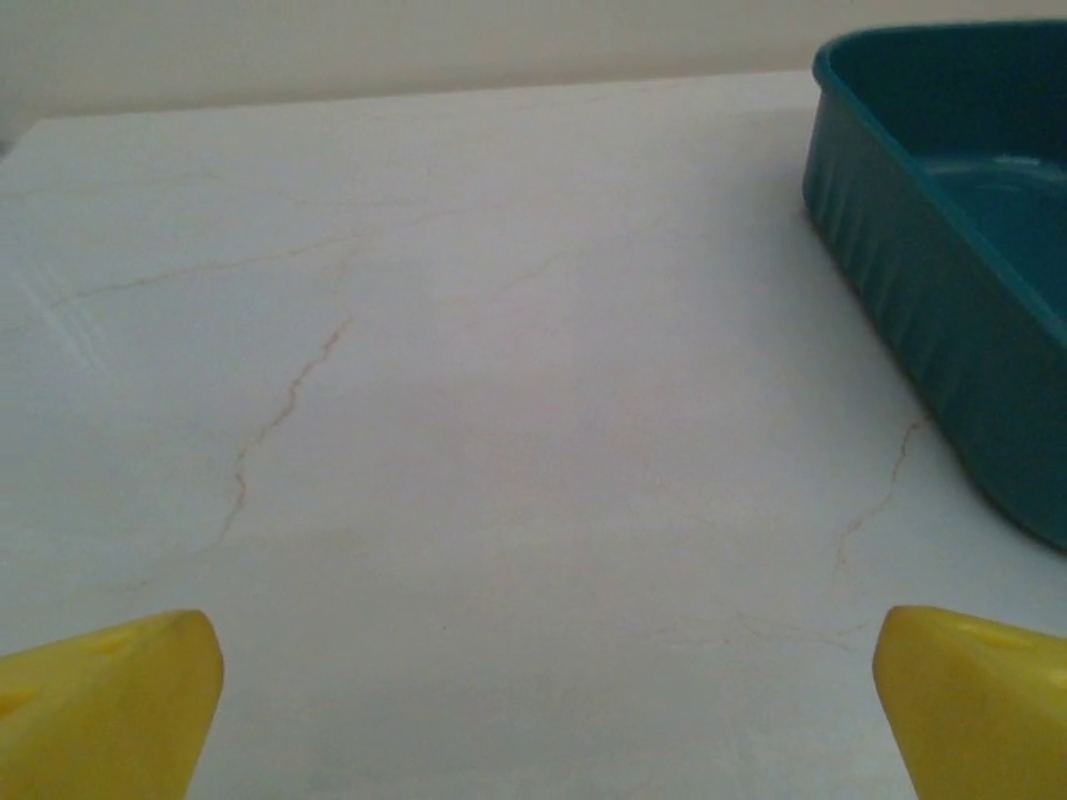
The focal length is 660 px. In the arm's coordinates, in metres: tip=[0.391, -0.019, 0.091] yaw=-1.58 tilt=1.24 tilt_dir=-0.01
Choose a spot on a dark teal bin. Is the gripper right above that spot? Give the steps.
Dark teal bin: pixel (964, 184)
Where the gripper would land: (549, 791)
Error right in the image: about 0.203 m
Error up in the image: about 0.251 m
Image right, in the arm's axes = (cos(yaw), sin(yaw)) = (cos(-1.58), sin(-1.58)) = (-0.009, -1.000)
Image up, in the arm's axes = (-sin(yaw), cos(yaw)) = (1.000, -0.009)
Move = error right * image right + error up * image up = 0.203 * (-0.009, -1.000) + 0.251 * (1.000, -0.009) = (0.249, -0.205) m
Goal = tip + move = (0.391, -0.019) + (0.249, -0.205) = (0.640, -0.224) m
Distance to move = sqrt(0.249^2 + (-0.205)^2) = 0.323 m
Lined up (within 0.02 m)? 0.323 >= 0.02, so no
